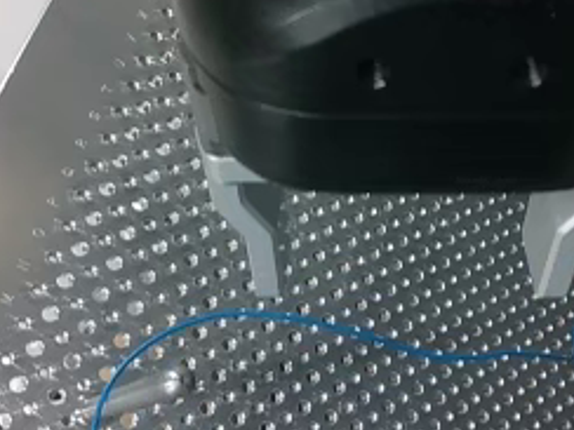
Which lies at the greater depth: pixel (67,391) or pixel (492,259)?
Between pixel (67,391) and pixel (492,259), the greater distance from the camera belongs to pixel (492,259).

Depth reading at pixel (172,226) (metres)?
Pixel (172,226) appears at a camera distance of 0.445 metres.

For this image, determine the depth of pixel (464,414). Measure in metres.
Pixel (464,414) is at a depth of 0.499 metres.

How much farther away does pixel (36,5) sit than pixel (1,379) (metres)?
The distance from the camera to pixel (36,5) minus the distance to pixel (1,379) comes out to 0.079 metres.

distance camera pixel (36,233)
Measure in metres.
Measured from the camera, pixel (36,233) is 0.410 metres away.

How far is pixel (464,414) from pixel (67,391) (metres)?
Straight-line distance, pixel (464,414) to pixel (67,391): 0.271 metres.

